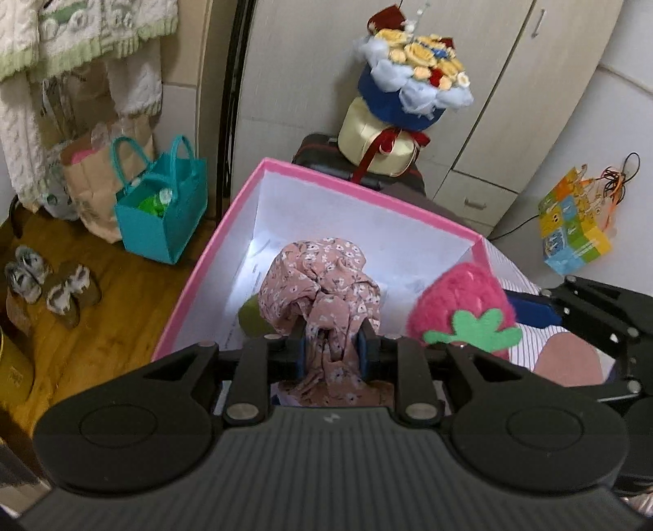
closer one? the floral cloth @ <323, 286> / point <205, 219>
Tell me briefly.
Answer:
The floral cloth @ <323, 286>, I think.
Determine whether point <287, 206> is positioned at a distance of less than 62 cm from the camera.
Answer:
yes
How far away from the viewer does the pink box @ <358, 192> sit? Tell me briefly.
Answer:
24.0 cm or so.
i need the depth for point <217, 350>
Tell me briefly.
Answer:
It's 9.2 cm away.
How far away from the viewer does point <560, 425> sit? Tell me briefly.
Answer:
The depth is 4.3 cm.
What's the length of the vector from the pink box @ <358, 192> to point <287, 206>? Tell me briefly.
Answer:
Approximately 6.4 cm.
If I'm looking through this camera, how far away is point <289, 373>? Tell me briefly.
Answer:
Its depth is about 9.5 cm.
